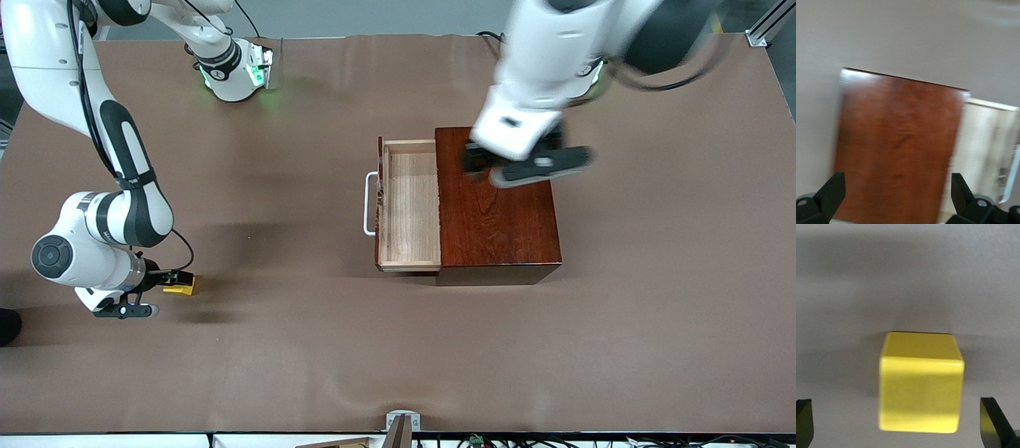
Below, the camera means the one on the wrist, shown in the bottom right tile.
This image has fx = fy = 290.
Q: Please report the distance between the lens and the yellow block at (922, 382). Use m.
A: 0.169 m
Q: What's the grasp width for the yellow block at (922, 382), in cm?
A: 4.9 cm
